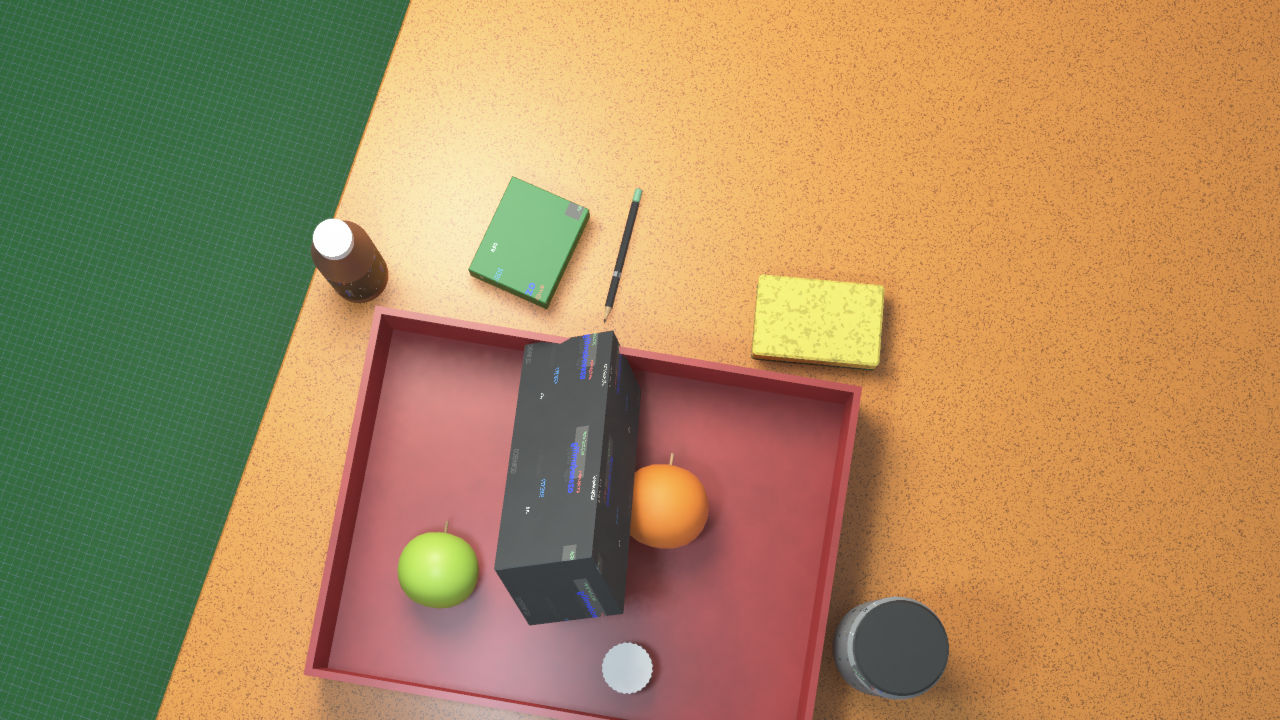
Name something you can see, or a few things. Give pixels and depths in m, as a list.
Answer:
- box (570,481): 1.368 m

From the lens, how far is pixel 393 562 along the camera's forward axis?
4.965 feet

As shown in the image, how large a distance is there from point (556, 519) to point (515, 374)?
0.22 metres

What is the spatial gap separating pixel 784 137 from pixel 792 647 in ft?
1.44

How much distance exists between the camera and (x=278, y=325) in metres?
2.35

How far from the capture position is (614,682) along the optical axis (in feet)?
4.82

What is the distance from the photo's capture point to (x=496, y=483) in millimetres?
1524

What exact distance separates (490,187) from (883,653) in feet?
1.72

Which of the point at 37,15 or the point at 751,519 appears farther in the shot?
the point at 37,15

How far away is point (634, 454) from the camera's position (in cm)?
146.5

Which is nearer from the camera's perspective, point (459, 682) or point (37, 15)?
point (459, 682)

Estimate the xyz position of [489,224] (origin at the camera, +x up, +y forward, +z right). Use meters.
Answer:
(0.115, 1.534, -0.127)

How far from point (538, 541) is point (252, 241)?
3.767 ft

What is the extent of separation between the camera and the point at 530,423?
1.42 metres

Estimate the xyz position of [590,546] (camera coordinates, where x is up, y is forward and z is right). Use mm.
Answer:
(-136, 1320, -36)

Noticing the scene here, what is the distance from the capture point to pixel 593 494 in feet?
4.44

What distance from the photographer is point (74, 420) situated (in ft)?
7.63

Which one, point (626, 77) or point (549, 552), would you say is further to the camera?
point (626, 77)
